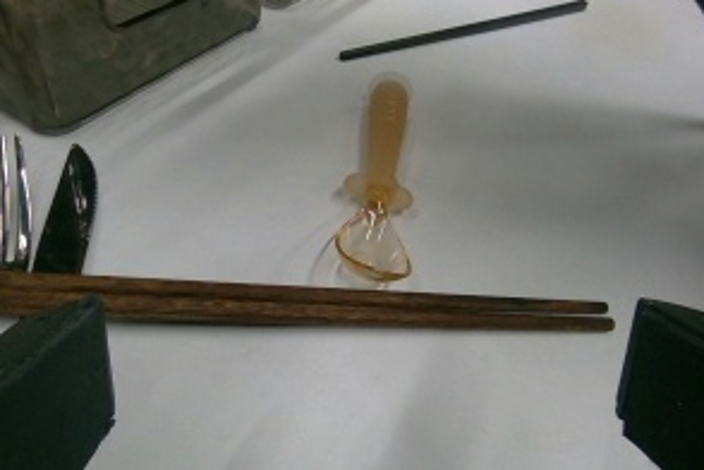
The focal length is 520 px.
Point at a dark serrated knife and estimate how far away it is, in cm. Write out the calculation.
Location: (63, 245)
Edges: (51, 206), (93, 218)
Apparent span = sqrt((93 - 51)^2 + (218 - 206)^2) = 44 px
Physical span: about 1.4 cm
Depth = focal length * physical span / apparent span = 520 * 1.4 / 44 = 16.5 cm
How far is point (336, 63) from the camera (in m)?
0.28
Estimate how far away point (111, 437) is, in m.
0.13
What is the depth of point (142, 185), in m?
0.19
